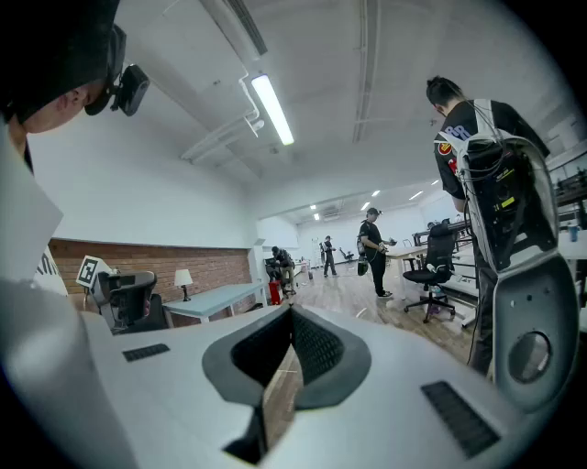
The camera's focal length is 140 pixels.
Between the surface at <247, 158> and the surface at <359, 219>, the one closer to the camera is the surface at <247, 158>.
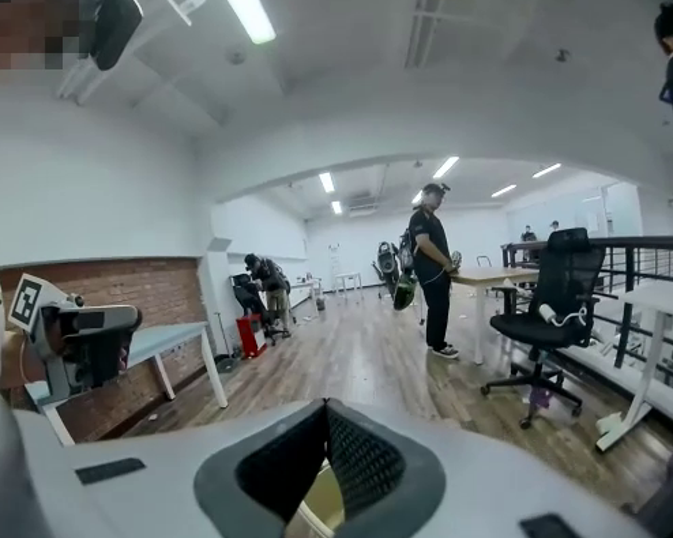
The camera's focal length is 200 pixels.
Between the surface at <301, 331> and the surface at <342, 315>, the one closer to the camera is the surface at <301, 331>.
